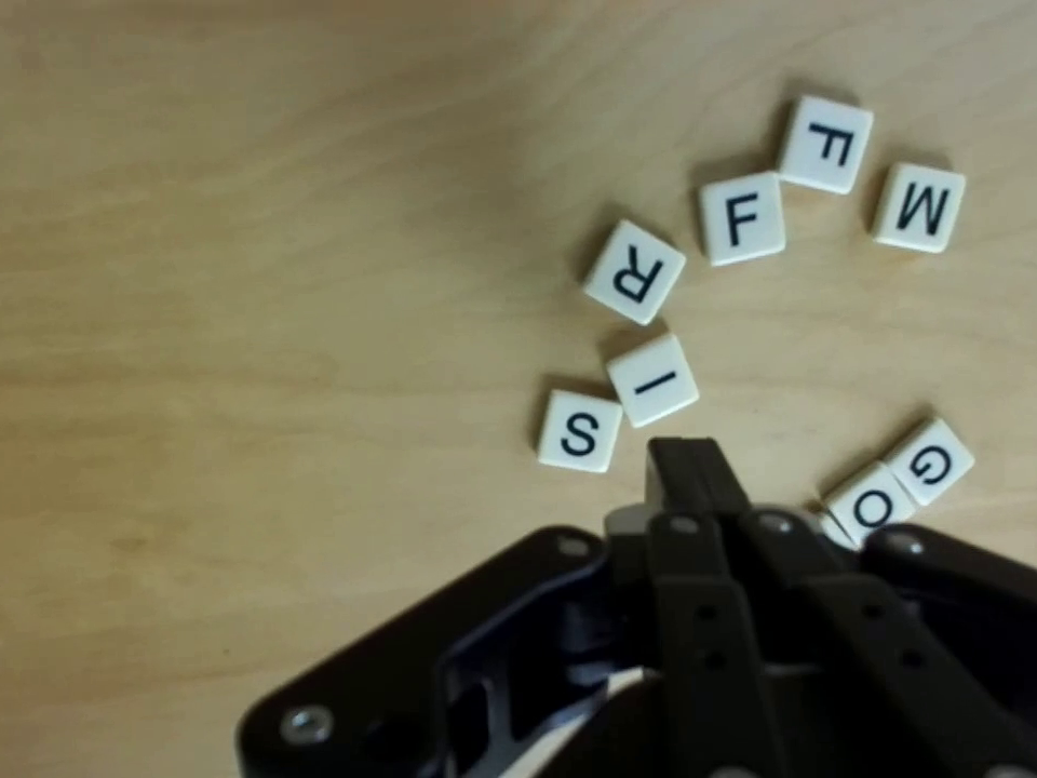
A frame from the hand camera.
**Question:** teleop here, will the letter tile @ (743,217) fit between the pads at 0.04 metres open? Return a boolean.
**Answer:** true

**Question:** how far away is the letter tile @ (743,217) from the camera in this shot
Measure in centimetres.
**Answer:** roughly 18.4 centimetres

